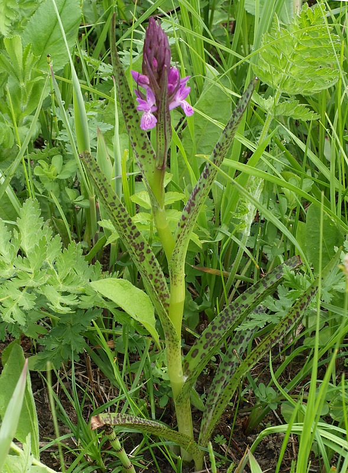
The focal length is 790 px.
<question>Please determine whether the fern-like leaf seen at (x=299, y=54) is closer to the camera than the dactylorhiza incarnata specimen seen at (x=159, y=80). (Y/N)</question>
<answer>N.</answer>
<question>At what distance from the camera does the green leaf seen at (x=135, y=247) appear? Give it in centimetres. Roughly is fine.</question>
<answer>About 42 centimeters.</answer>
<question>Let me know the depth of the green stem seen at (x=177, y=353). Give it in centimetres. Roughly is fine.</question>
<answer>About 45 centimeters.</answer>
<question>What's the depth of the spot at (x=65, y=381) in this frame? Give it in centimetres. Roughly is fine.</question>
<answer>About 54 centimeters.</answer>
